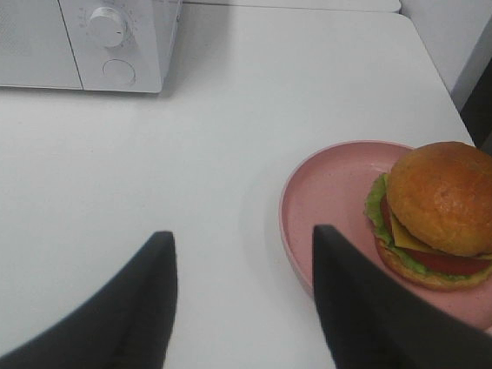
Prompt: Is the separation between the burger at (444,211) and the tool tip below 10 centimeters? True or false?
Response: false

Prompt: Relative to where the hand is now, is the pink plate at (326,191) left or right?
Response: right

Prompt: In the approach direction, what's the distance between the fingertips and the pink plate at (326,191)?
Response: 28.5 centimeters

